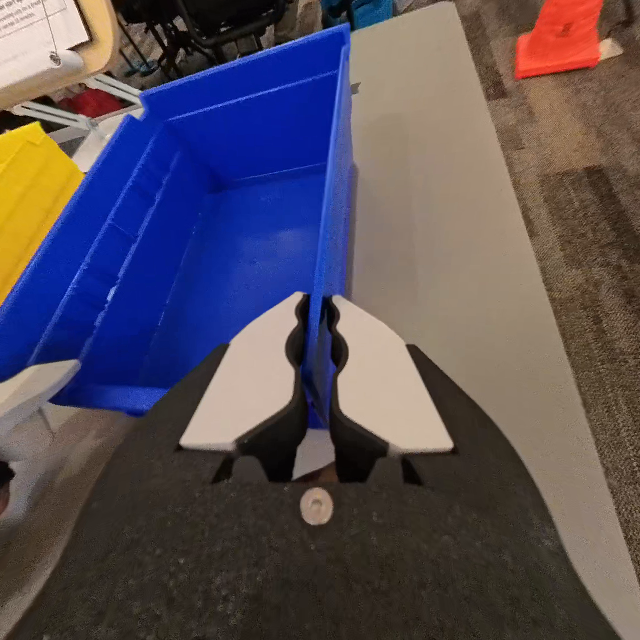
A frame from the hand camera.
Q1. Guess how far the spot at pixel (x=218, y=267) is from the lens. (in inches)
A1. 11.0

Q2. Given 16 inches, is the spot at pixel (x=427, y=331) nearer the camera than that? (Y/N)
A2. Y

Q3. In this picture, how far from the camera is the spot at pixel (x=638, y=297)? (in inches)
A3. 29.6

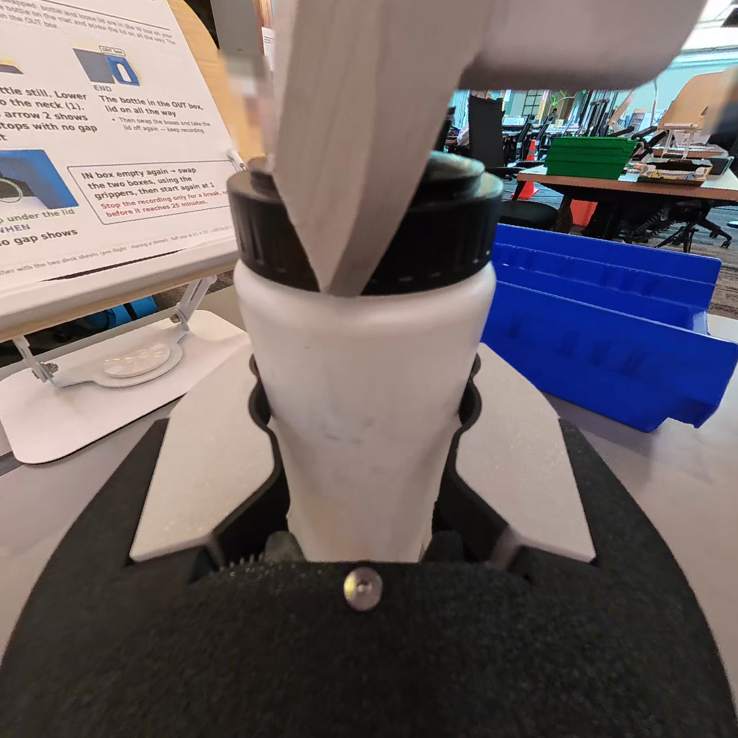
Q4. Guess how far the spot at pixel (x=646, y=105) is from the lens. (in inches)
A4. 96.0

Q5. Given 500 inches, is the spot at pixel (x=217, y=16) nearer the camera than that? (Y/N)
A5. Y

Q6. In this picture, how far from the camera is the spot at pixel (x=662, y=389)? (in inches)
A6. 9.7

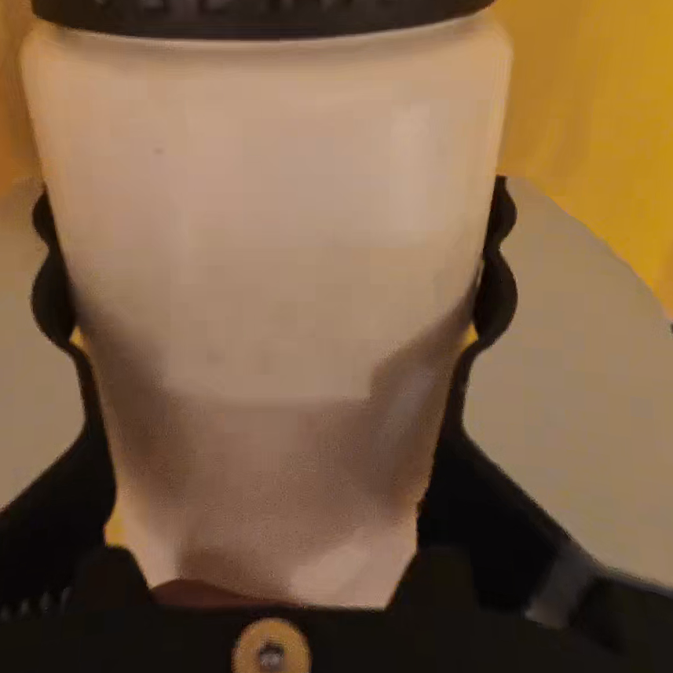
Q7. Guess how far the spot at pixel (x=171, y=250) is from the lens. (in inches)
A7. 3.1

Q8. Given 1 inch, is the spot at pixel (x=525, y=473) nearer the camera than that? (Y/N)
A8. N

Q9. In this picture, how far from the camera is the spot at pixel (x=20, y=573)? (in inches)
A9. 2.7

